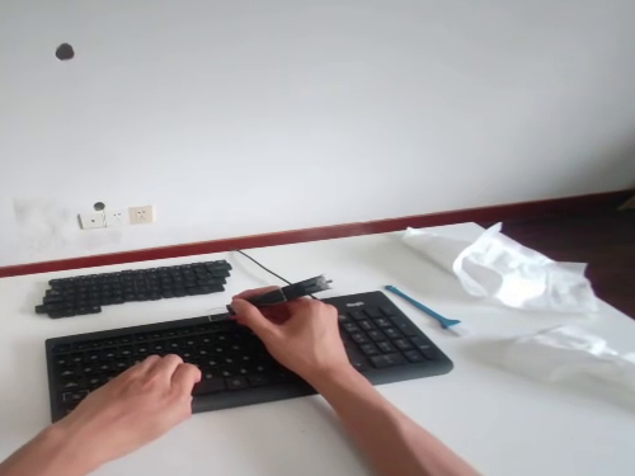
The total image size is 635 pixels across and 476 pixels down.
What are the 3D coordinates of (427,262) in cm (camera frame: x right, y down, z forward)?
(13.8, 4.9, 66.8)

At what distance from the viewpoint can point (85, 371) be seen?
35.4 centimetres

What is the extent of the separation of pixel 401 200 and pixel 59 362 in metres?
1.660

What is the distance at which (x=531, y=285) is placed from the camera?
663 mm

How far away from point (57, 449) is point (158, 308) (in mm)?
266

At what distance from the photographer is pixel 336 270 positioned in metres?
0.624

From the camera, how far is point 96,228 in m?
1.328

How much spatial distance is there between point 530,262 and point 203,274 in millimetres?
429

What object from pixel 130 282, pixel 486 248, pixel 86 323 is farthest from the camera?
pixel 486 248

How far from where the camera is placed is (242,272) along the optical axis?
0.573 meters

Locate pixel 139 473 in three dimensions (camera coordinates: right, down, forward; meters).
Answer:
(-0.133, 0.270, 0.280)

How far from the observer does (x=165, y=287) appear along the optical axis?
0.509m

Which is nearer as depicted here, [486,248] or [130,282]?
[130,282]

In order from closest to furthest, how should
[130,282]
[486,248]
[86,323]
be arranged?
[86,323], [130,282], [486,248]

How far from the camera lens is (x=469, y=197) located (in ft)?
6.427

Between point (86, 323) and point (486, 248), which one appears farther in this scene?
point (486, 248)

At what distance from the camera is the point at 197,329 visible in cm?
44.9

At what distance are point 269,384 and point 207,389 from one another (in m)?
0.064

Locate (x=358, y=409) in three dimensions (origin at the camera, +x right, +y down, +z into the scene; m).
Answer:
(0.040, 0.191, 0.357)

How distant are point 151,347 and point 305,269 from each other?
0.909 feet

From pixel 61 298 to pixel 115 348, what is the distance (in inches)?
5.43

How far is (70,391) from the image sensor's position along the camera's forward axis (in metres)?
0.326
